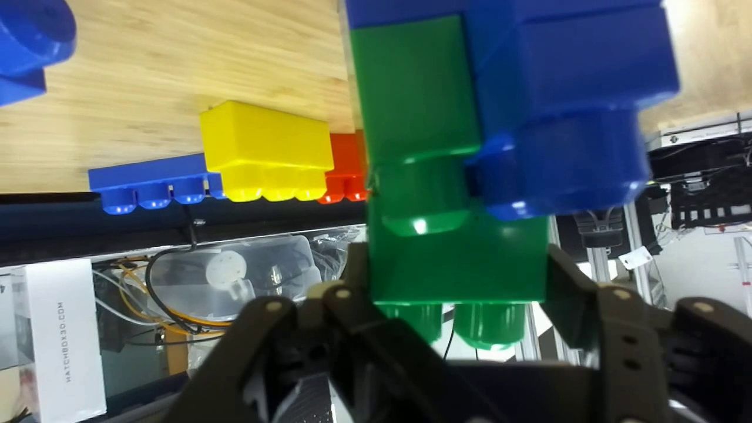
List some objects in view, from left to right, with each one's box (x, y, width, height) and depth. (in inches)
- white cardboard box: [12, 259, 94, 164], 22.2 in
- blue toy block: [89, 154, 137, 60], 15.1 in
- clear plastic container: [151, 236, 170, 84], 32.3 in
- yellow toy block: [200, 101, 134, 101], 10.9 in
- red toy block: [318, 130, 50, 74], 15.6 in
- blue toy block: [466, 139, 79, 82], 4.9 in
- blue toy block: [475, 7, 204, 130], 4.0 in
- blue toy block: [515, 110, 134, 104], 4.1 in

